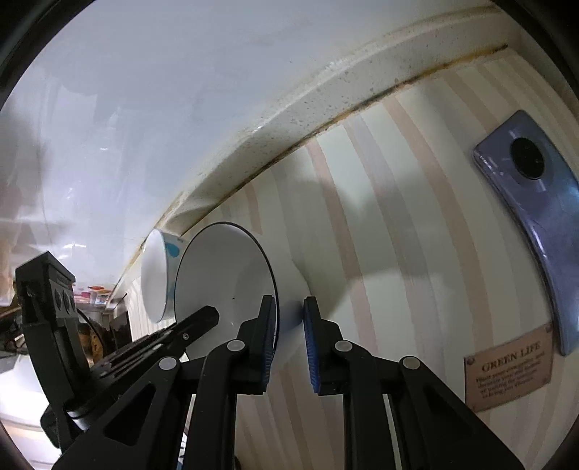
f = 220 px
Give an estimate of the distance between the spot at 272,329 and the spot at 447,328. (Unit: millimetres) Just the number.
106
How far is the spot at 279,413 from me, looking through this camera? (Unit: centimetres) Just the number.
17.3
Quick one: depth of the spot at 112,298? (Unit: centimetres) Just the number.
62.3
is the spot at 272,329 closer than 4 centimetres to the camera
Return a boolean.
False
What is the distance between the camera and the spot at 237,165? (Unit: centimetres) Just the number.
20.6
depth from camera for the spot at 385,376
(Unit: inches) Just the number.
2.4
